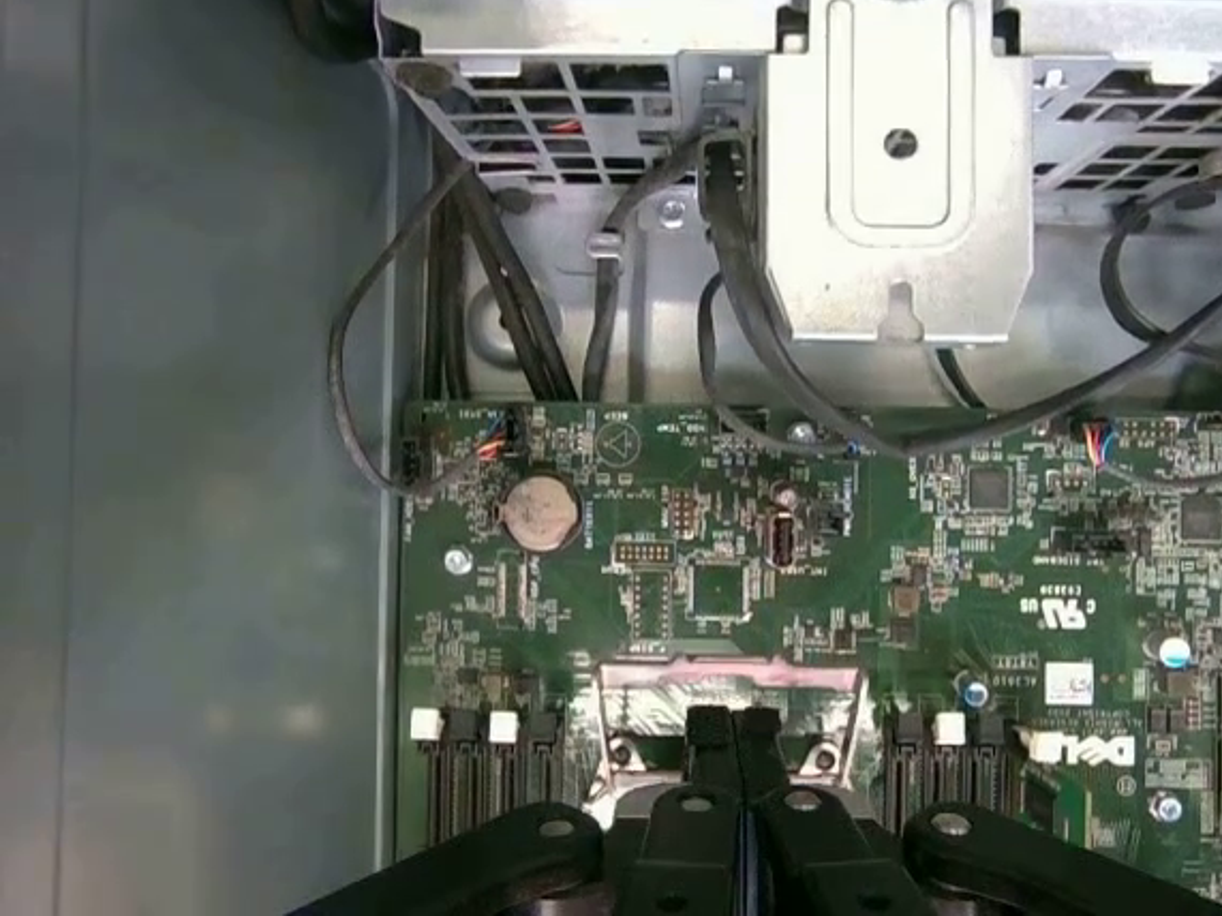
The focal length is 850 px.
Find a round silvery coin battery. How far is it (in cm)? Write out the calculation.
Location: (540, 512)
Opposite edges: (514, 539), (567, 486)
Span in pixels = sqrt((567 - 514)^2 + (539 - 486)^2) = 75 px
True span: about 2.0 cm
Depth = focal length * true span / span in pixels = 850 * 2.0 / 75 = 22.7 cm
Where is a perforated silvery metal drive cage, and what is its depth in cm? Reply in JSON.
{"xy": [897, 103], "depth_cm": 15.4}
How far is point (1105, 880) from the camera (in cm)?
9.3
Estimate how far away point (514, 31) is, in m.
0.158
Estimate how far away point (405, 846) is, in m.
0.232
